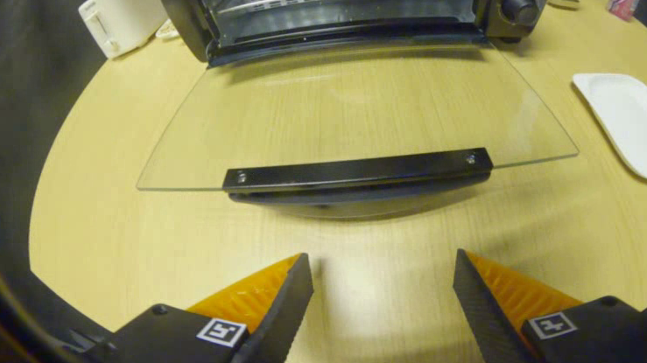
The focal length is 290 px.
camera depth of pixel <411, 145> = 185 mm
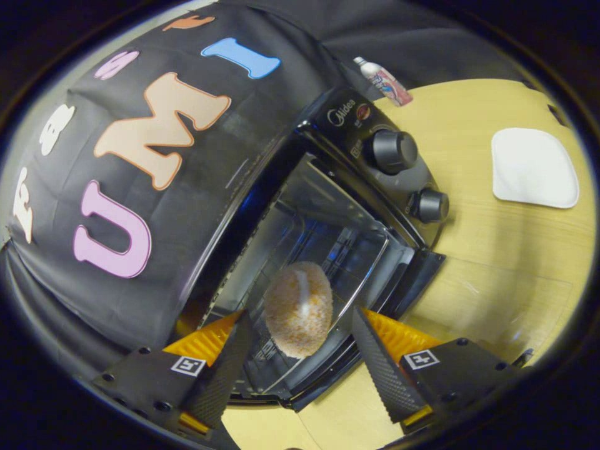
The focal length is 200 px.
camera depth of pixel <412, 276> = 163 mm
